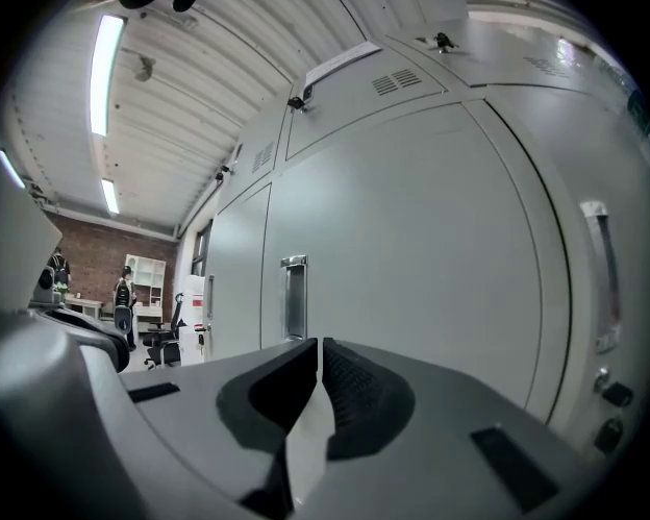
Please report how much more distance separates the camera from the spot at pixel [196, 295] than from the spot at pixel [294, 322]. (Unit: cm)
Roughly 95.4 cm.
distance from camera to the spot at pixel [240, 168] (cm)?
About 36.4 cm from the camera.
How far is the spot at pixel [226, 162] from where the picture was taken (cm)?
Close to 157.2 cm.
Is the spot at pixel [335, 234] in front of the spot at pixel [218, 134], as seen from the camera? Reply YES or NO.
YES.
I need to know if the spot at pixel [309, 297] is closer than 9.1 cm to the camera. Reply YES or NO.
NO.
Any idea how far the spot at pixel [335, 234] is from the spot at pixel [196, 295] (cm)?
roughly 151.9 cm
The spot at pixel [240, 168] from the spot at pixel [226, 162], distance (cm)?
Estimated: 183.3 cm.
